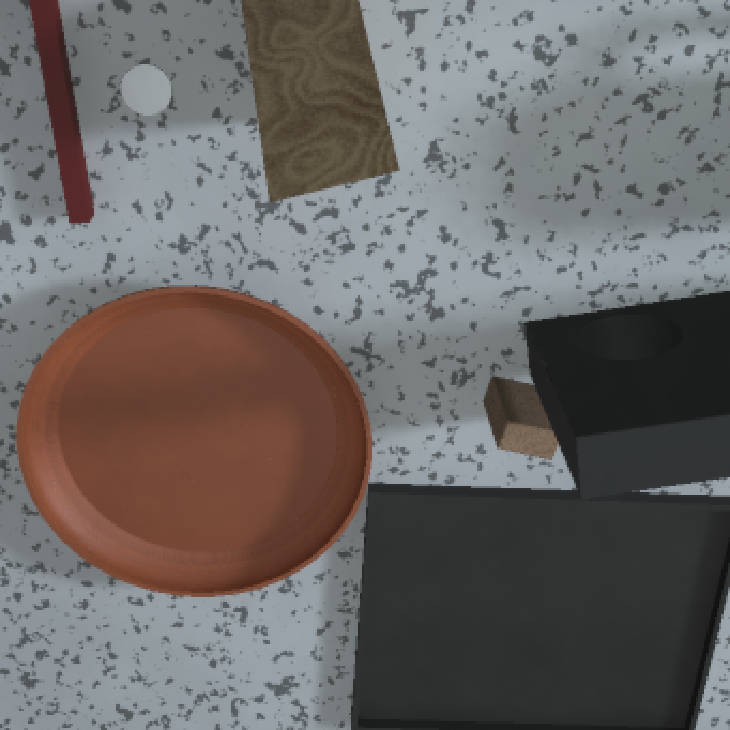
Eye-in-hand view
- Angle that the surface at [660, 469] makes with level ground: 0°
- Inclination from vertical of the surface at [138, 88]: 90°
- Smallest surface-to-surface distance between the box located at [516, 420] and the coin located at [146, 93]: 0.220m
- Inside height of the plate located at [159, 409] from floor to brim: 0.018m
